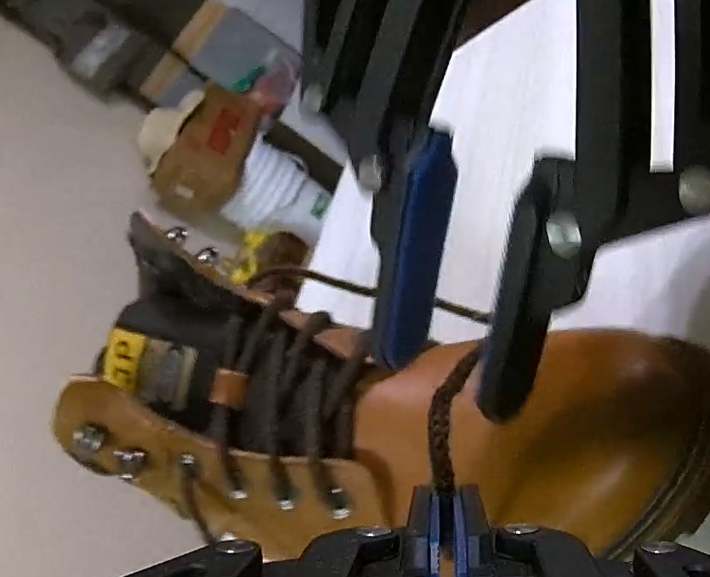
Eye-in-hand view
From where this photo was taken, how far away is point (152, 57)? 2.39 meters
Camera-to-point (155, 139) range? 2.27 meters
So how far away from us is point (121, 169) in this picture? 2.24 meters
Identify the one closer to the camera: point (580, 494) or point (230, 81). Point (580, 494)
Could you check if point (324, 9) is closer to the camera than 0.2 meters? Yes
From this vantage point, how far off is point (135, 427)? 0.24 meters
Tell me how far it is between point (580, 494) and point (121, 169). 2.32 meters
